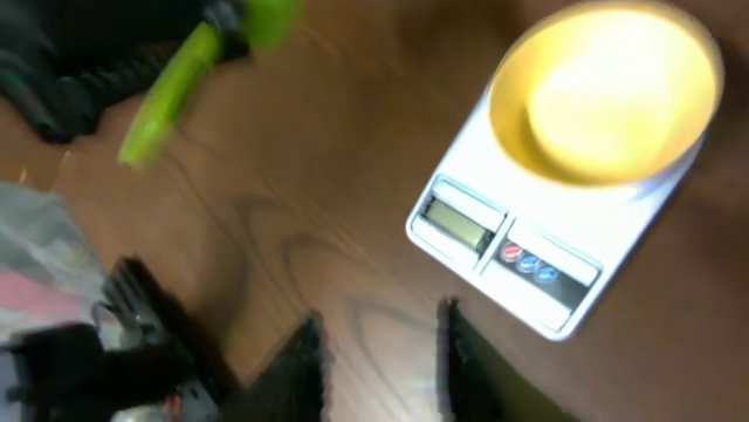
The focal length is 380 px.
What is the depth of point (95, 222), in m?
0.628
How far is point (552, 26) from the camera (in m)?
0.239
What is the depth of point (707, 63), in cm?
19.6
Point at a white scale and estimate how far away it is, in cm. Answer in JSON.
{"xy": [534, 236], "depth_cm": 27.6}
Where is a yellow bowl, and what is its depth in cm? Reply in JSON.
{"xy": [606, 86], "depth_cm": 25.0}
